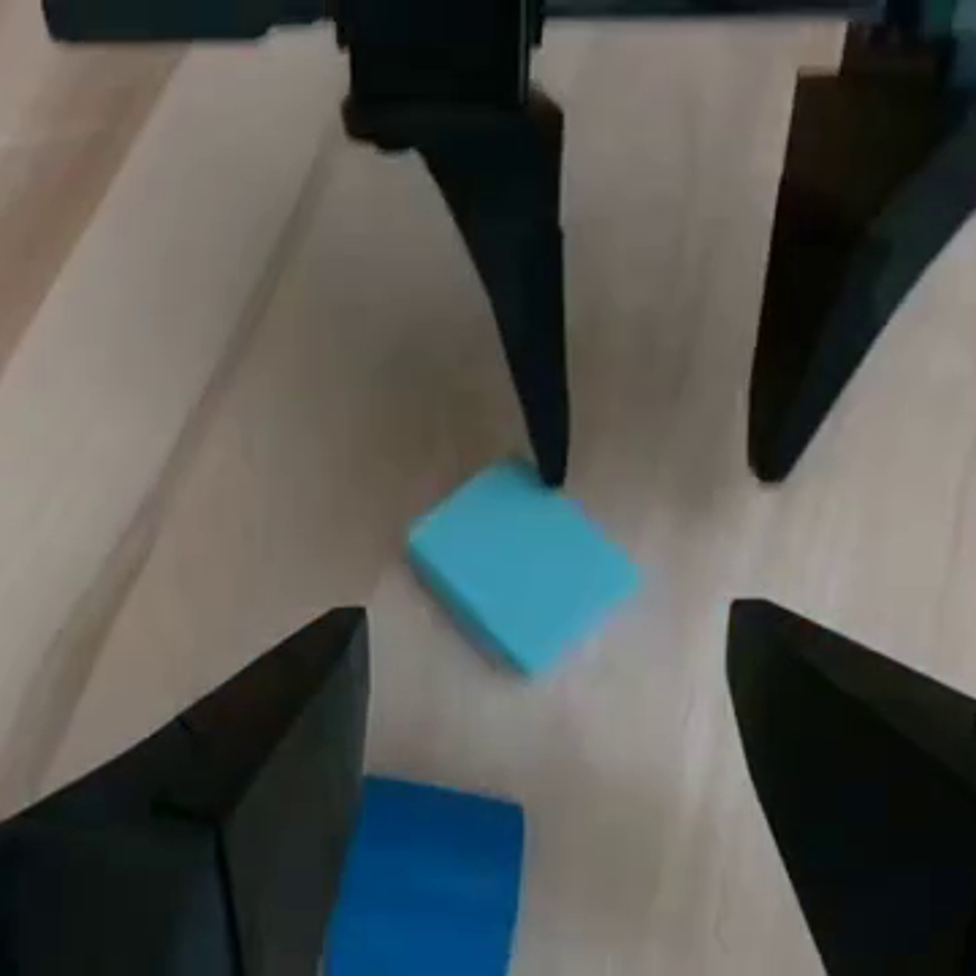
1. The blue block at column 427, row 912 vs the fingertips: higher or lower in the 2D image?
lower
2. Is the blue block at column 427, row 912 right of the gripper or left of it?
left
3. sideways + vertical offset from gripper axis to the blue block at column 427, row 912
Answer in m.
left by 0.016 m, down by 0.062 m
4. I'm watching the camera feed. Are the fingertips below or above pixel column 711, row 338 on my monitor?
below
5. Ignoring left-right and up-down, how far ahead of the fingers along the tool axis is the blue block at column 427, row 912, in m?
0.018 m
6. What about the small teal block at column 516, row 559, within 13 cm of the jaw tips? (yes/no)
yes
